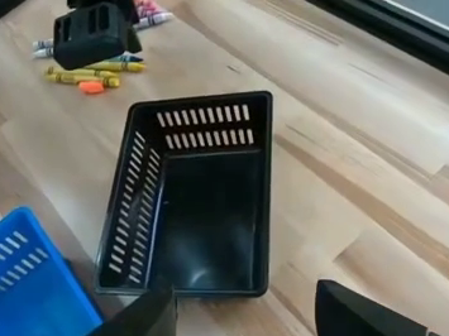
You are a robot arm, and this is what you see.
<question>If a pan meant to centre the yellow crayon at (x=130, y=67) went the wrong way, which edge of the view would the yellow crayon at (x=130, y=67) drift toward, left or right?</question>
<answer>left</answer>
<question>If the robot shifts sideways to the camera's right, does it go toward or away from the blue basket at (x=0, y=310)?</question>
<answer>away from</answer>
